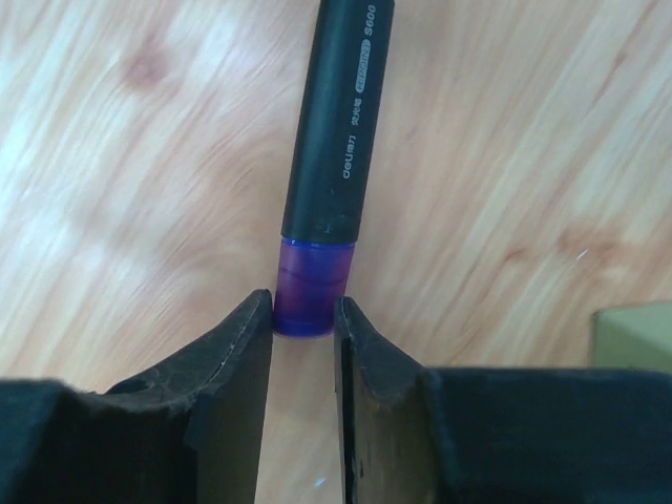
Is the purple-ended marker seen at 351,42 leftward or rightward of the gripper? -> right
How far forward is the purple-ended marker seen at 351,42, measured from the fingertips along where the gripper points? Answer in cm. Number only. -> 4.2
